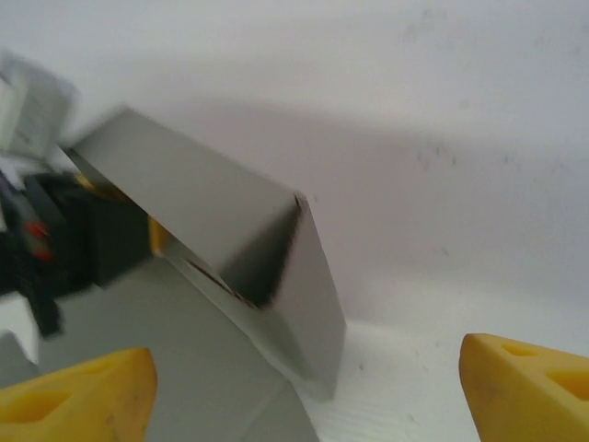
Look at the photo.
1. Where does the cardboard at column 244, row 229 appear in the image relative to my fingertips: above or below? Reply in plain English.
The cardboard at column 244, row 229 appears above the fingertips in the image.
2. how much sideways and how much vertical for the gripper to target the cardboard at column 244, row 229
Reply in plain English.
Move 2 centimeters left and 1 centimeter up to align with the cardboard at column 244, row 229.
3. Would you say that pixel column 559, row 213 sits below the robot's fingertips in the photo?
No.
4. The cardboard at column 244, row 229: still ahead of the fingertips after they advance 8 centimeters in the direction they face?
no
